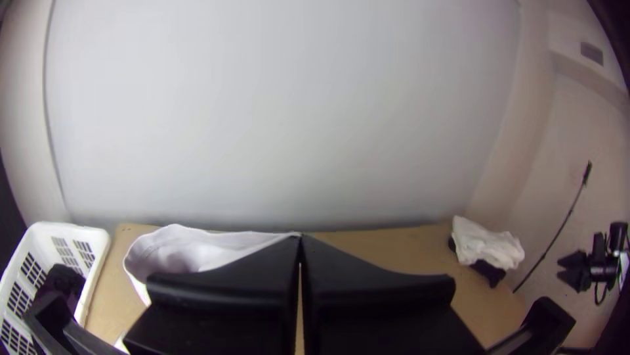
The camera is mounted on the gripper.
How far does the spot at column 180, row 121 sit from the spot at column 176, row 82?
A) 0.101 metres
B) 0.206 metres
A) 0.101 metres
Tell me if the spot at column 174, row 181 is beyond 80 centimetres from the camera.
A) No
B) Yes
A) No
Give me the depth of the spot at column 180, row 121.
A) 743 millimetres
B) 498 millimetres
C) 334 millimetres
B) 498 millimetres
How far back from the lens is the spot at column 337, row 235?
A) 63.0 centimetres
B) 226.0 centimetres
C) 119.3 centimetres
A) 63.0 centimetres
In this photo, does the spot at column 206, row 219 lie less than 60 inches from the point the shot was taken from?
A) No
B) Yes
B) Yes
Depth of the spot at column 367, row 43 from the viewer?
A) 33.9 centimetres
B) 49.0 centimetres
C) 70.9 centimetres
B) 49.0 centimetres
